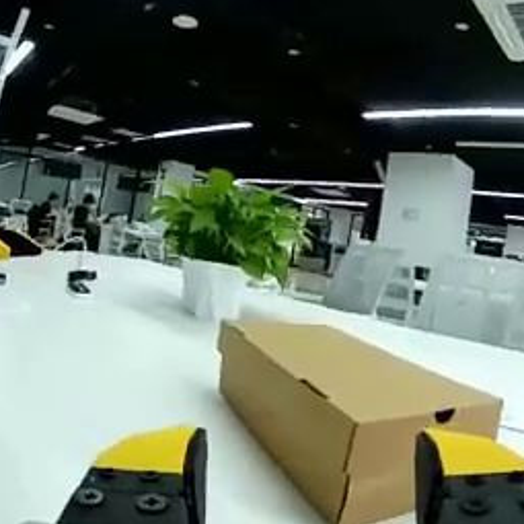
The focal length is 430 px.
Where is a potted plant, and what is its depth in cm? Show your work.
Pixel: (231, 231)
Endpoints: (181, 258), (301, 214)
Span in the image = √((301 − 181)² + (258 − 214)²) = 128 px
Actual span ≈ 28.8 cm
Distance = focal length × actual span / span in the image = 430 × 28.8 / 128 = 96.8 cm
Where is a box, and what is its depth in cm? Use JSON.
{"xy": [335, 409], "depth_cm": 27.5}
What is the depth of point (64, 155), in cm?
518.8
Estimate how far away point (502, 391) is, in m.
0.65
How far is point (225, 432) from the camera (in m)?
0.40
